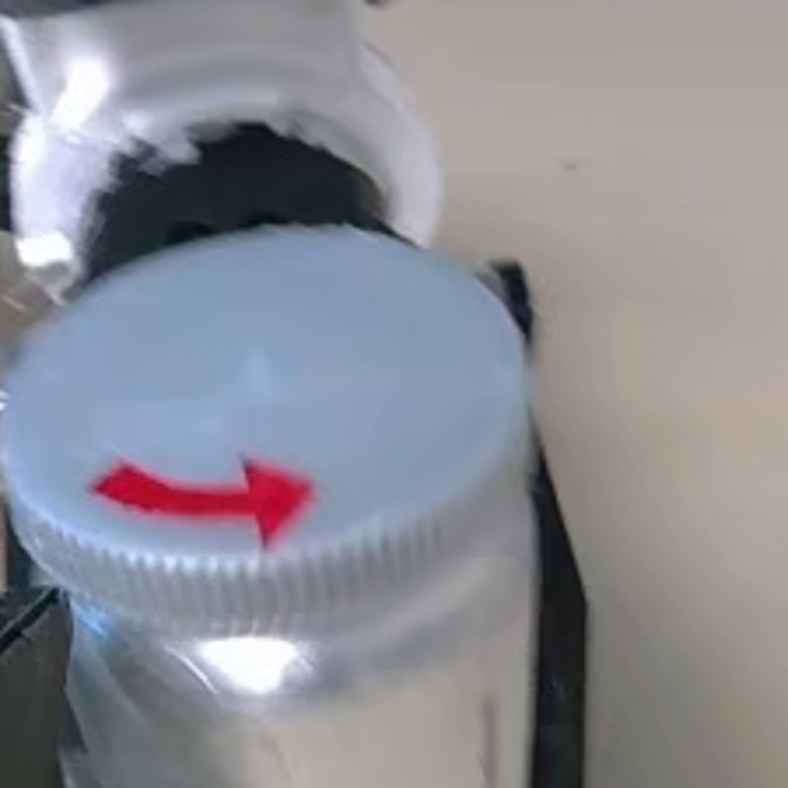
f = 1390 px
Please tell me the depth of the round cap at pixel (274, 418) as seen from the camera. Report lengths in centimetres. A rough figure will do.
13 centimetres
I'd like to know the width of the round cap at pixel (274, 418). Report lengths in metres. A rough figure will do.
0.05 metres
